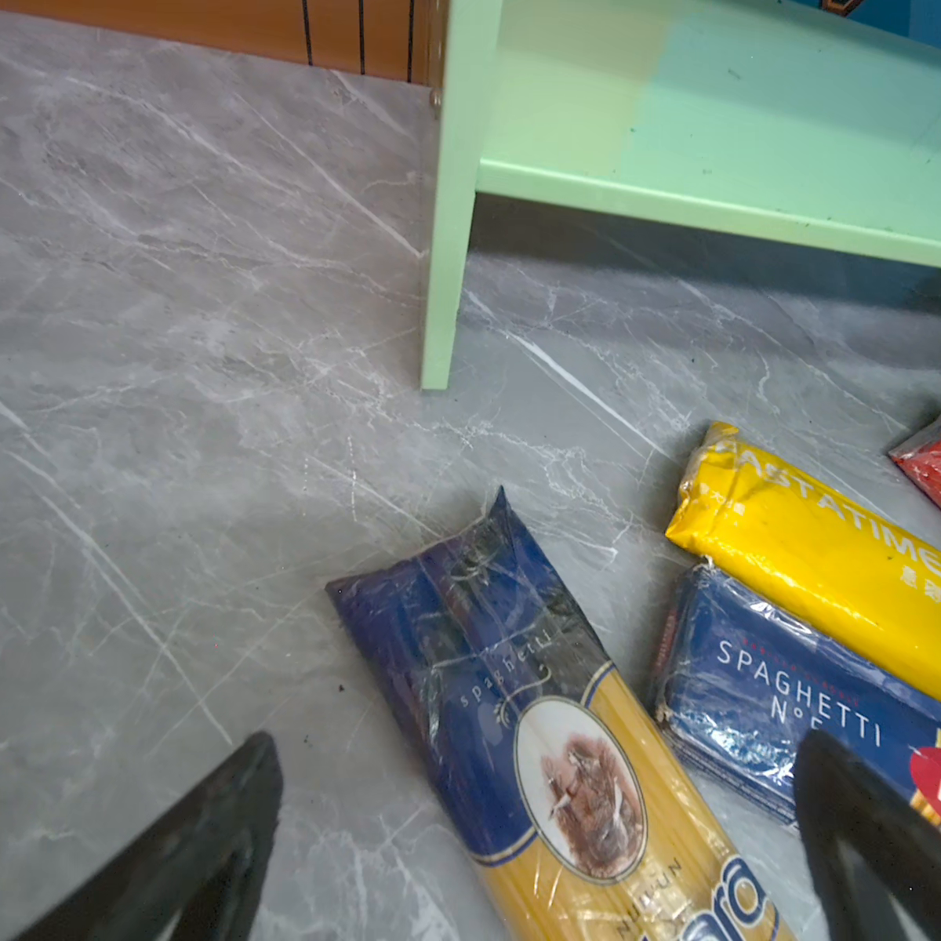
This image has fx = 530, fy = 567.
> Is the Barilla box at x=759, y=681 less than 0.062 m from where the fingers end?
no
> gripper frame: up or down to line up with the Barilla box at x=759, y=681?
down
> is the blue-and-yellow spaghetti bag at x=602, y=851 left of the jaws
no
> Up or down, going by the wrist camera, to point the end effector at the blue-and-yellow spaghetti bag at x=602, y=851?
down
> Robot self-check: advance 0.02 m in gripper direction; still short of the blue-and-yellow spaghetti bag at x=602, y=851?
yes
